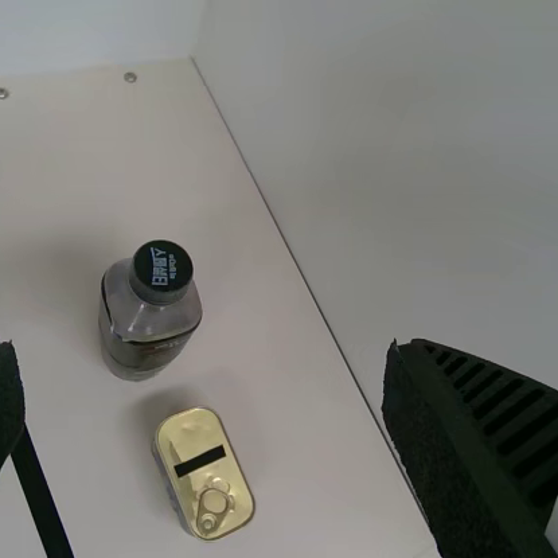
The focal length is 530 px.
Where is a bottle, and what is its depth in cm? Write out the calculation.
Pixel: (152, 305)
Endpoints: (101, 310), (201, 310)
Size in the image = 201 − 101 = 100 px
Real size ≈ 7.0 cm
Distance from the camera = focal length × real size ÷ size in the image = 530 × 7.0 ÷ 100 = 37.1 cm
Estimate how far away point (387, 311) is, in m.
0.475
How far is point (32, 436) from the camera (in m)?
0.431
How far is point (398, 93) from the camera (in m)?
0.390
